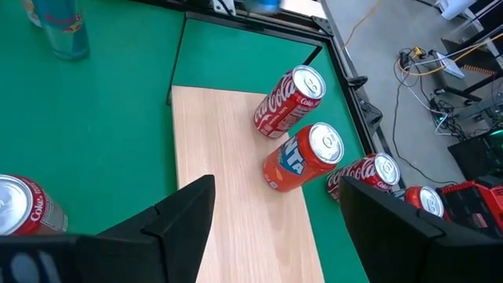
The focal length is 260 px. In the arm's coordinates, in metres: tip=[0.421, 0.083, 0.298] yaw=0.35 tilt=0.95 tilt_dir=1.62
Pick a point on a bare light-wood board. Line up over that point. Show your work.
Bare light-wood board: pixel (261, 251)
Spot straight below the gripper: (180, 259)
Offset right in the picture ≈ 0.103 m
Offset up in the picture ≈ 0.011 m
Picture right, in the arm's axes = (cos(yaw), sin(yaw)) = (cos(0.35), sin(0.35)) = (0.939, 0.343)
Picture up, in the arm's axes = (-sin(yaw), cos(yaw)) = (-0.343, 0.939)
Move = offset right * picture right + offset up * picture up = 0.103 * (0.939, 0.343) + 0.011 * (-0.343, 0.939) = (0.093, 0.046) m
Target = tip + move = (0.421, 0.083) + (0.093, 0.046) = (0.514, 0.129) m
Distance to move = sqrt(0.093^2 + 0.046^2) = 0.104 m
Lined up before the move (within 0.02 m)? 0.104 >= 0.02, so no
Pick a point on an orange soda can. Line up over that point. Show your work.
Orange soda can: pixel (306, 157)
Spot straight below the gripper: (180, 259)
Offset right in the picture ≈ 0.114 m
Offset up in the picture ≈ 0.104 m
Picture right, in the arm's axes = (cos(yaw), sin(yaw)) = (cos(0.35), sin(0.35)) = (0.939, 0.343)
Picture up, in the arm's axes = (-sin(yaw), cos(yaw)) = (-0.343, 0.939)
Move = offset right * picture right + offset up * picture up = 0.114 * (0.939, 0.343) + 0.104 * (-0.343, 0.939) = (0.071, 0.137) m
Target = tip + move = (0.421, 0.083) + (0.071, 0.137) = (0.492, 0.220) m
Distance to move = sqrt(0.071^2 + 0.137^2) = 0.154 m
Lined up before the move (within 0.02 m)? 0.154 >= 0.02, so no
